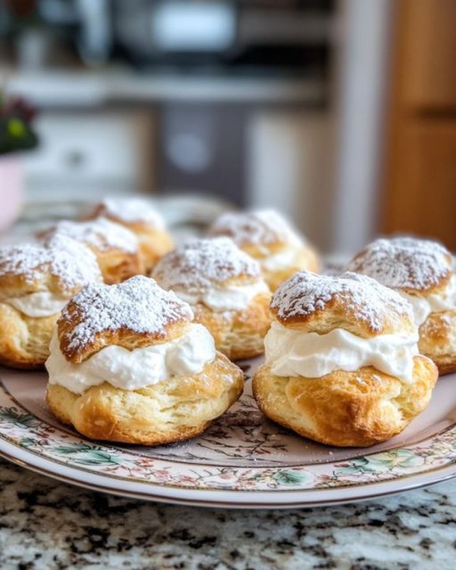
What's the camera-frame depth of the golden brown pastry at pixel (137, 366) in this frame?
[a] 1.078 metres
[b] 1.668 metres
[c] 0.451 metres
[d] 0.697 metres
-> [c] 0.451 metres
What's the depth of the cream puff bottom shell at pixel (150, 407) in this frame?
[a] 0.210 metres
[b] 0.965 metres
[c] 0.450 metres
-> [c] 0.450 metres
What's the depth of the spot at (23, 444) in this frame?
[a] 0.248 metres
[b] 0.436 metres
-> [b] 0.436 metres
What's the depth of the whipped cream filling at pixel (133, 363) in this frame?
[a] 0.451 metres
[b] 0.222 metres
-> [a] 0.451 metres
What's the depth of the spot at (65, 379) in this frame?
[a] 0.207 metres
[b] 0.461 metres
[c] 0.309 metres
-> [b] 0.461 metres
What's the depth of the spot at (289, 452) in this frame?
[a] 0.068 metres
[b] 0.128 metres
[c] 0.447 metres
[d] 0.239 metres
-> [c] 0.447 metres
